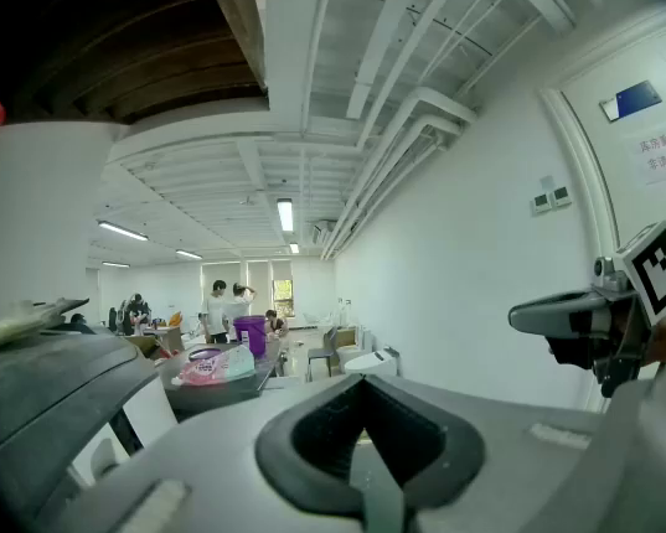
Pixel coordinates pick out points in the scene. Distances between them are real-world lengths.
The estimated distance from point [356, 345] to point [396, 169] is 9.1ft.
Seen from the camera, point [417, 115] lies at a depth of 3.4ft.
When point [396, 169] and point [366, 200] are compared by camera distance, the farther is point [366, 200].
The straight-line distance between point [417, 115] and point [449, 238] is 3.1ft.
